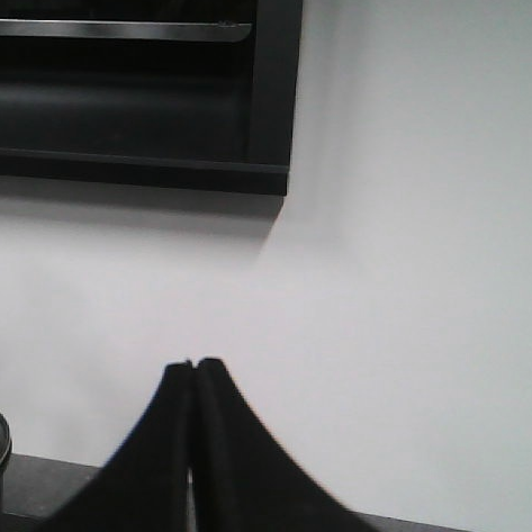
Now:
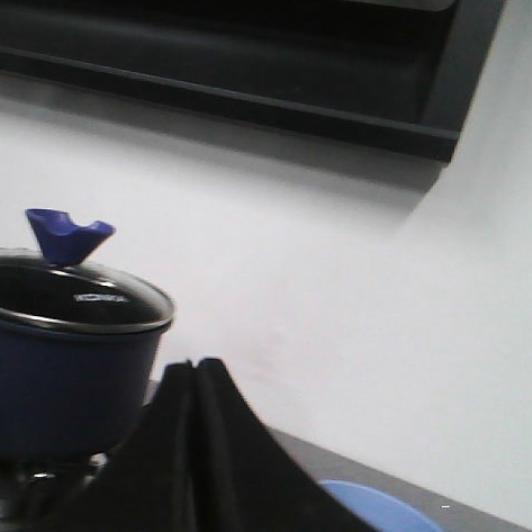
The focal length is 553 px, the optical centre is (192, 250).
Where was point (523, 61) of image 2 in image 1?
[338, 76]
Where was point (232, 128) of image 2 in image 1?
[64, 184]
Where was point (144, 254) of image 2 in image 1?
out of view
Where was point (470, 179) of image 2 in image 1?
[311, 201]
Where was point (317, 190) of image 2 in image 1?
[167, 236]
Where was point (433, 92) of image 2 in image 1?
[253, 129]
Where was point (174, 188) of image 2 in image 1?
[17, 257]
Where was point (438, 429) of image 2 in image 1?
[330, 452]
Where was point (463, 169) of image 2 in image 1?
[303, 192]
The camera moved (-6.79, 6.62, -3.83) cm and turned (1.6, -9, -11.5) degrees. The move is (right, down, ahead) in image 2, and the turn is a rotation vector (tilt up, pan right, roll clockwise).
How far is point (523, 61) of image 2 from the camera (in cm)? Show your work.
In image 1: (338, 76)
Lens distortion: small
Without the rotation = (338, 76) rotated by (-1.6, 9, 11.5) degrees = (466, 126)
Shift in y = 126 - 61 = 65 px
Pixels from centre = 126 - 250 = -124 px
Depth = (focal length * move down - pixels from centre * move ahead) / shift = (553 * 6.62 - (-124) * (-3.83)) / 65 = (3660.86 - 474.92) / 65 = 3185.94 / 65 = 49.0 cm
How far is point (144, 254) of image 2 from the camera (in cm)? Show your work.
In image 1: out of view, so can't triangulate
Depth ≈ 64.5 cm
